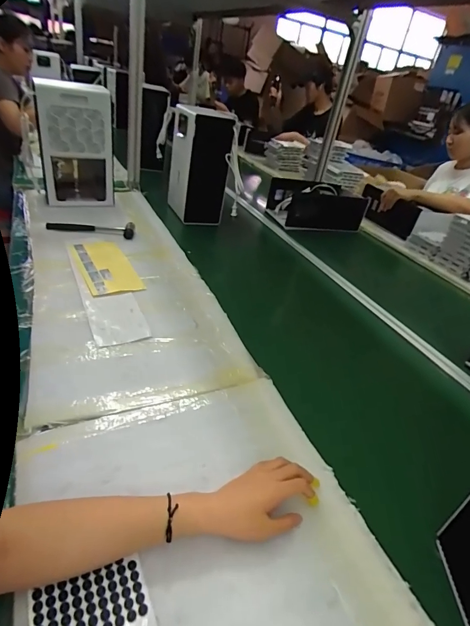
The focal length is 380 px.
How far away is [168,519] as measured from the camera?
412mm

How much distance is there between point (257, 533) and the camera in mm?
440

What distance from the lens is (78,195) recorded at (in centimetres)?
128.9

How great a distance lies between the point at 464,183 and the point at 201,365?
1658 mm

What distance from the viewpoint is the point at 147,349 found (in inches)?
28.08

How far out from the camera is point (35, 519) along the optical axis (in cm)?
37.8

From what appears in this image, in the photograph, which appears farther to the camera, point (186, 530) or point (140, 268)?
point (140, 268)

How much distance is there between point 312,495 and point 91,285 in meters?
0.647

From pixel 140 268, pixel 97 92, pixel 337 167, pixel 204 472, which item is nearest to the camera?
pixel 204 472

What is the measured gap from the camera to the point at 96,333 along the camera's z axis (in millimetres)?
729

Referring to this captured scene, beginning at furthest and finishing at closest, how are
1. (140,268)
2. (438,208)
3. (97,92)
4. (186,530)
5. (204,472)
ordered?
(438,208), (97,92), (140,268), (204,472), (186,530)

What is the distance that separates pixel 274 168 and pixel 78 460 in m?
2.285

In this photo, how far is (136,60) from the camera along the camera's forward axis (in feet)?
5.624

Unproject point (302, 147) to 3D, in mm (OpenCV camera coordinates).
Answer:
(414, -1015, 2316)

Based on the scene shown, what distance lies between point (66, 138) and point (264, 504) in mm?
1178

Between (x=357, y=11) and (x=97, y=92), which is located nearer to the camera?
(x=97, y=92)

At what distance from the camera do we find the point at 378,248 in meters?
1.455

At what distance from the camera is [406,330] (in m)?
0.909

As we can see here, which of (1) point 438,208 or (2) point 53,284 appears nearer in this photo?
(2) point 53,284

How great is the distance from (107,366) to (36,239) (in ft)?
1.856

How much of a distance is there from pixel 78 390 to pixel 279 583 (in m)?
0.400

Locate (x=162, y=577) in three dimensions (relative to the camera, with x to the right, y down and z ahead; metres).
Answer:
(-0.078, 0.285, 0.406)

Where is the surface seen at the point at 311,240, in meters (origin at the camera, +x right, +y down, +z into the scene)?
(0.296, -0.280, 1.462)
